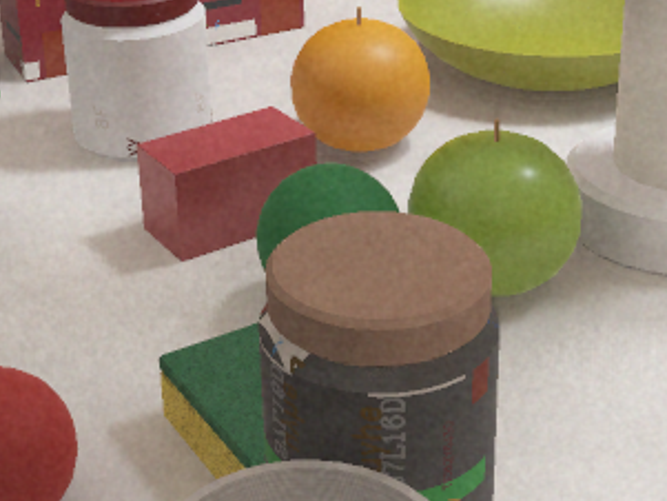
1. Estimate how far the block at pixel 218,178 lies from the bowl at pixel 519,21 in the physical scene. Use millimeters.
Approximately 341 millimeters.
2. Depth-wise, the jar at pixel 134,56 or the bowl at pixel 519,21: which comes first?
Should be the jar.
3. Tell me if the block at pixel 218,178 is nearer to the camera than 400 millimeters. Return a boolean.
False
